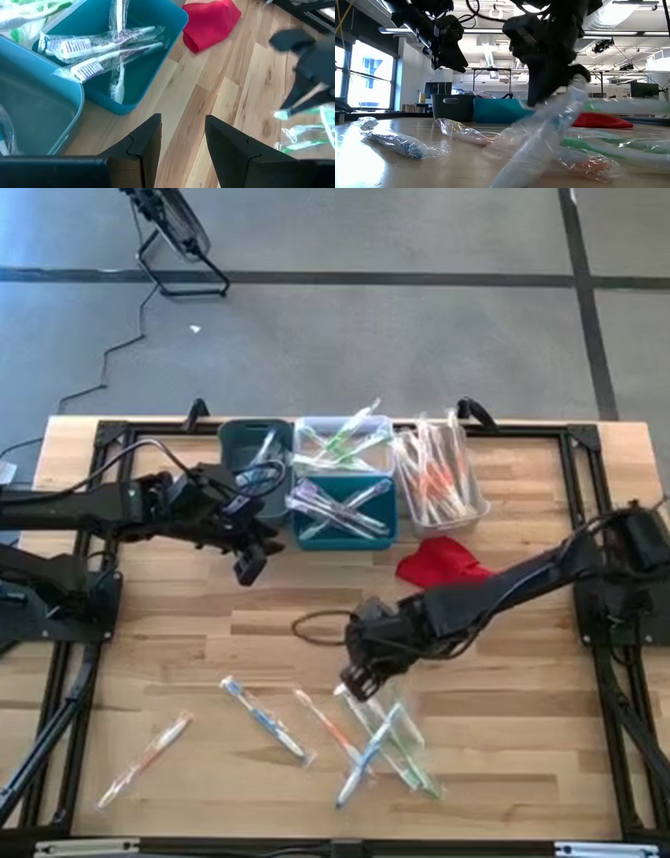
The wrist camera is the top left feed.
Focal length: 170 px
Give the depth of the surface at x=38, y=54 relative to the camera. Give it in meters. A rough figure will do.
About 0.16m.
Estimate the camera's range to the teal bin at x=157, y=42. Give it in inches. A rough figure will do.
About 11in.
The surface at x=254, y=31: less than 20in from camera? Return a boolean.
True
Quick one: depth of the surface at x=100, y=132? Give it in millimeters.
About 222mm.
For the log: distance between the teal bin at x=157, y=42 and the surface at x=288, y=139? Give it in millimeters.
About 294mm.
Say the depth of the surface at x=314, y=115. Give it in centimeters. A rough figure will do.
About 35cm.
